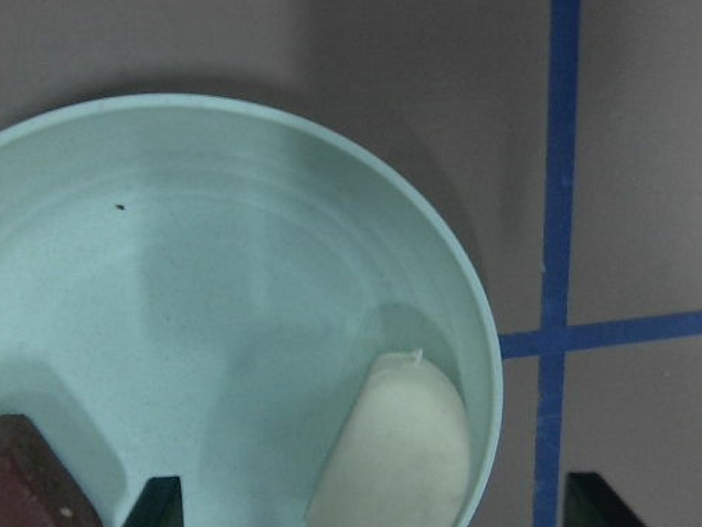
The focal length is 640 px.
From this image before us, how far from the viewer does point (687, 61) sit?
0.217m

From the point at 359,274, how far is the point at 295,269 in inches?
0.83

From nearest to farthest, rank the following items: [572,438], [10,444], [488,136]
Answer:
[10,444] < [488,136] < [572,438]

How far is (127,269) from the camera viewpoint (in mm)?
198

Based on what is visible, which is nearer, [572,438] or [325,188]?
[325,188]

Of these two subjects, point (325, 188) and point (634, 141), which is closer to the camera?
point (325, 188)

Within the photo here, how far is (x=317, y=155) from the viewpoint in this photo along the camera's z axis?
183mm

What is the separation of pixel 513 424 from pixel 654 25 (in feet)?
0.477

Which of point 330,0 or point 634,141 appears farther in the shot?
point 634,141

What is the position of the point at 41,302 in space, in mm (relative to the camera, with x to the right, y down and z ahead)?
(-96, 12, 195)

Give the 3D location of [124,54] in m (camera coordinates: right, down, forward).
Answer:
(-0.066, -0.061, 0.184)

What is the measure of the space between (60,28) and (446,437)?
16.3 centimetres

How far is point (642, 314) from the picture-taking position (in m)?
0.240

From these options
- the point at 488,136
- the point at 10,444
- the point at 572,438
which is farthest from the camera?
the point at 572,438

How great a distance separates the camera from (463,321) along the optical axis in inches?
8.12

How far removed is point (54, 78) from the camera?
18.2 centimetres

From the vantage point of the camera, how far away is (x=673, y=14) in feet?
0.694

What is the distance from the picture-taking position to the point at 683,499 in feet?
0.879

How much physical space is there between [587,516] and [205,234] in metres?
0.130

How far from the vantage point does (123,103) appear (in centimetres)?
16.5

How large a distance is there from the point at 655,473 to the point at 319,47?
20.9 centimetres

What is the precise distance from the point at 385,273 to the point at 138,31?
0.105 m

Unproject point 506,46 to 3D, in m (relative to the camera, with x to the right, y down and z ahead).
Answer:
(0.049, -0.068, 0.204)
